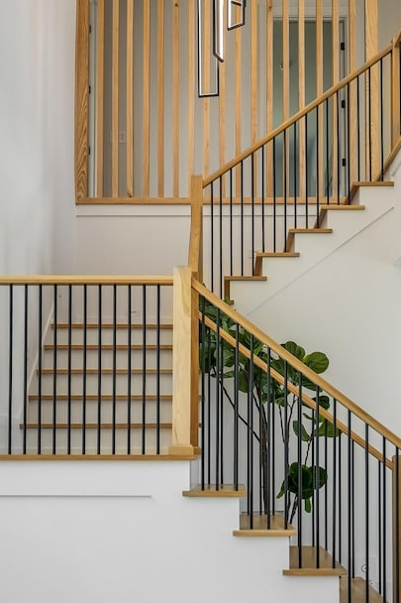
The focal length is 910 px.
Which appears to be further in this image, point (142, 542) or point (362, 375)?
point (362, 375)

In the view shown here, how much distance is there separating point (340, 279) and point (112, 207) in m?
2.08

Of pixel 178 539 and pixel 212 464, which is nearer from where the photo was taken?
pixel 178 539

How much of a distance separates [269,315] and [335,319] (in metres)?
0.51

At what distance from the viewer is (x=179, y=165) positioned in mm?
8835

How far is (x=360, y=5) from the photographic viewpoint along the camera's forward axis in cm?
869

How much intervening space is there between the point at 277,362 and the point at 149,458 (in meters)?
1.66

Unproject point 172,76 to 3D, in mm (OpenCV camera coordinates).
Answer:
(-260, -2116, 8626)

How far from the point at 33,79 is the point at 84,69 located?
177 centimetres

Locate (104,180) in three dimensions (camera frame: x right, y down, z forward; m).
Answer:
(-0.87, -1.09, 8.31)

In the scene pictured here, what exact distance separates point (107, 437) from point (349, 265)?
8.41 feet

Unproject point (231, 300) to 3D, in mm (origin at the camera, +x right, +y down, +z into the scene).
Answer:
(233, -11, 6888)

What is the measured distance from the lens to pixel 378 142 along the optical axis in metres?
7.56

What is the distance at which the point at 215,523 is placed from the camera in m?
4.55

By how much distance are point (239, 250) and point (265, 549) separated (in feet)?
11.7

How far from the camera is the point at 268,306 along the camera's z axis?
7.02 meters

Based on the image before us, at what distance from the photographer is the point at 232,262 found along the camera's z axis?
7452mm

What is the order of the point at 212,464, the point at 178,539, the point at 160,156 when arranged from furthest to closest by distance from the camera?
the point at 160,156
the point at 212,464
the point at 178,539

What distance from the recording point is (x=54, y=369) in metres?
5.28

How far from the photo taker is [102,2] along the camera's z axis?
7709 mm

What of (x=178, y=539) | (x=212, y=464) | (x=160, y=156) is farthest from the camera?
(x=160, y=156)

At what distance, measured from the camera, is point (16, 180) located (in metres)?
5.64
